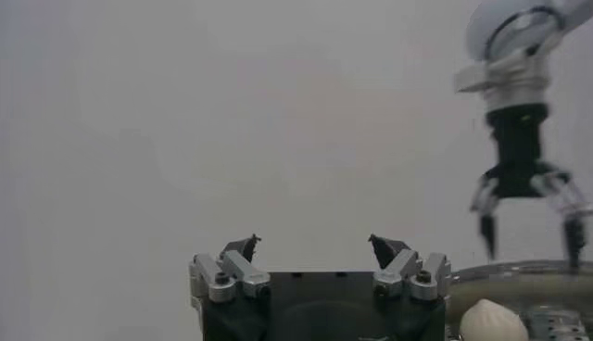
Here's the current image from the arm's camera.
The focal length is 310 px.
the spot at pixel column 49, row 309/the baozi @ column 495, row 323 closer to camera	the baozi @ column 495, row 323
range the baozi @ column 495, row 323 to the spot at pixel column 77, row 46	83 cm
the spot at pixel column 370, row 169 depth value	64 cm
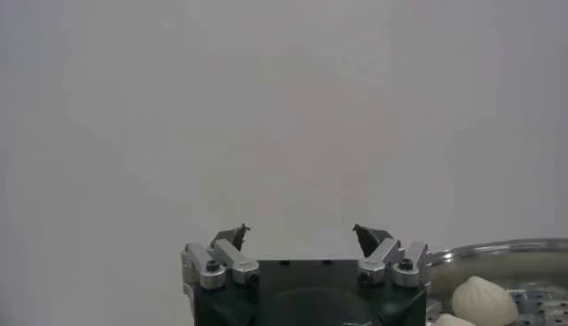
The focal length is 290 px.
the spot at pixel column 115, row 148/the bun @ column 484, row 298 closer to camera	the bun @ column 484, row 298
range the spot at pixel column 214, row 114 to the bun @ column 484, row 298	47 cm
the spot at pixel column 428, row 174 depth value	50 cm
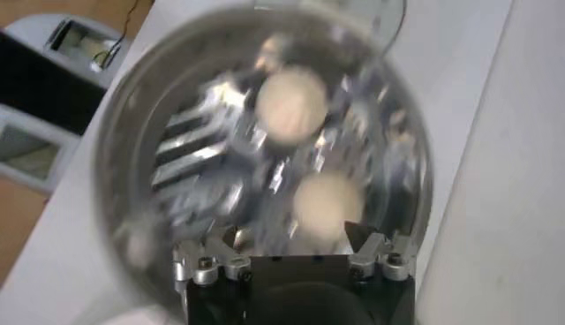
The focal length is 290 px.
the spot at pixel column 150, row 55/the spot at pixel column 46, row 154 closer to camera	the spot at pixel column 150, row 55
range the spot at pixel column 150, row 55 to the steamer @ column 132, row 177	12 cm
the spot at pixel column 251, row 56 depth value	32 cm
